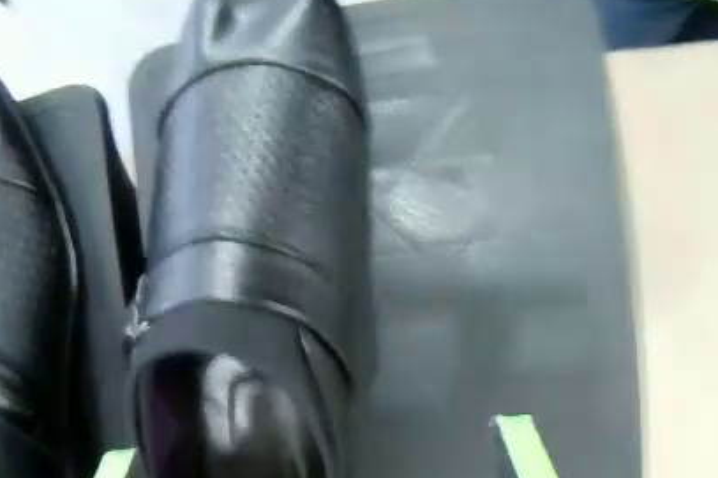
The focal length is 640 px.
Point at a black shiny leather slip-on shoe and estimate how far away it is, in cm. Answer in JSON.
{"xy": [244, 332], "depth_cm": 17.3}
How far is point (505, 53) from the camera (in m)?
0.244
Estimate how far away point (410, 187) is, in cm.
25.6
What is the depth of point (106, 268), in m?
0.284
